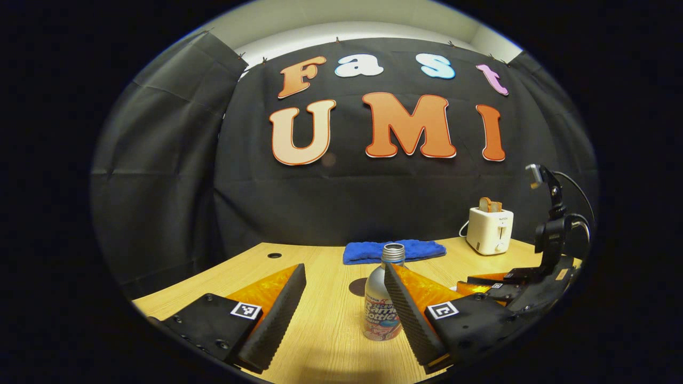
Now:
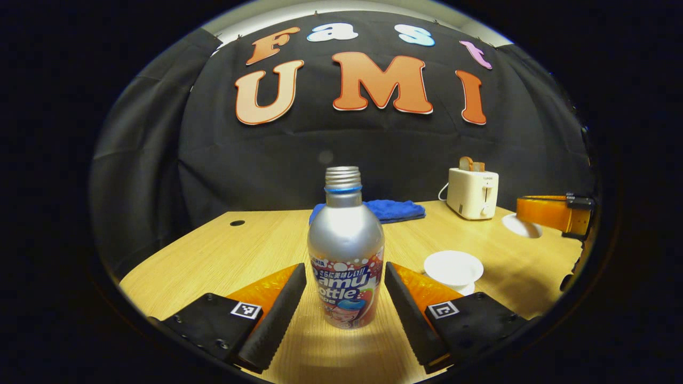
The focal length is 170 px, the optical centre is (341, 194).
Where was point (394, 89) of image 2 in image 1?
[421, 134]
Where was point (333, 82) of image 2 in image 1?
[364, 127]
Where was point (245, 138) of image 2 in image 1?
[283, 177]
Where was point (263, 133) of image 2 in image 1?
[301, 174]
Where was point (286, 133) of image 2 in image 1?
[322, 176]
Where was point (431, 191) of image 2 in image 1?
[453, 229]
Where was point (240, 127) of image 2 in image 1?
[277, 165]
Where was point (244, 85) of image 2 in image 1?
[278, 121]
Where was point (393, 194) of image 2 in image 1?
[418, 235]
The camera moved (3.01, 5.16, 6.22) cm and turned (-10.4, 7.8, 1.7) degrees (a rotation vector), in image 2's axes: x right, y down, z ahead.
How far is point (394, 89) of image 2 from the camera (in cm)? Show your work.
In image 1: (421, 134)
Lens distortion: too large to triangulate
Depth by eye ≈ 46.0 cm
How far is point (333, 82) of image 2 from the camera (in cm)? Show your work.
In image 1: (364, 127)
Lens distortion: too large to triangulate
Depth by eye ≈ 45.5 cm
